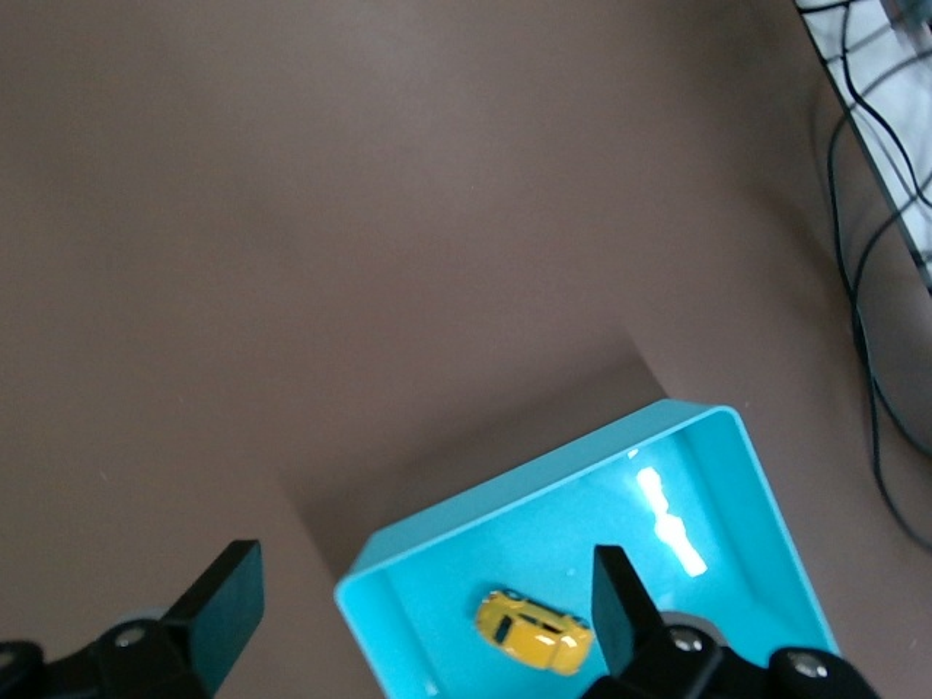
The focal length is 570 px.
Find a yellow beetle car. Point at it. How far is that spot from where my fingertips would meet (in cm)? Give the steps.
Where the fingertips would meet: at (432, 557), depth ≈ 16.4 cm
Yellow beetle car: at (548, 640), depth ≈ 48.1 cm
Ahead = object depth − fingertip depth = 48.1 − 16.4 = 31.7 cm
Right of the fingertips ≈ 7.9 cm
Down from the fingertips ≈ 18.8 cm
Distance = √(ahead² + right² + down²) = √(31.7² + 7.9² + 18.8²) = 37.7 cm
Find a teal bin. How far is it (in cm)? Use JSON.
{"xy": [664, 484], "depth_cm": 50.9}
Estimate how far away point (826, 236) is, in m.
0.497
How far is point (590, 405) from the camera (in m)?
0.500
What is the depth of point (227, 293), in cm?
48.0
